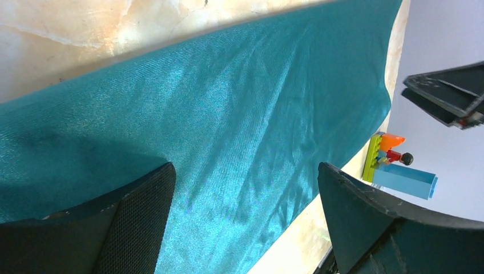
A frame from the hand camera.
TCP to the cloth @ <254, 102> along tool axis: 7 cm
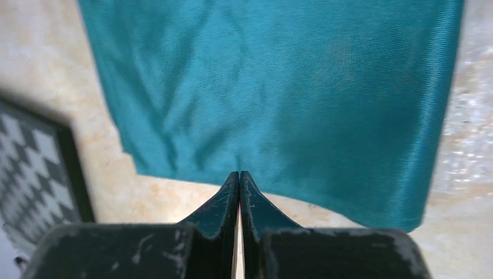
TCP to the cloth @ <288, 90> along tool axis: 4 cm
